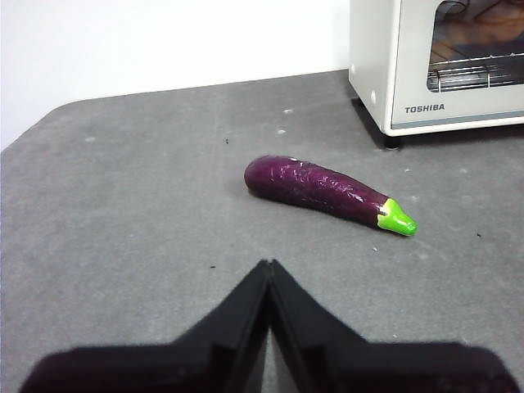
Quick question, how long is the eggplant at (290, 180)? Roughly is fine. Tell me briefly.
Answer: 0.16 metres end to end.
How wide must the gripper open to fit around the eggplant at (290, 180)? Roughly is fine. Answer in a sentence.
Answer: I'd say 0.04 metres.
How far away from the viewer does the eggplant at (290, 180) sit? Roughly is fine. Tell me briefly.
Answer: Maybe 0.35 metres.
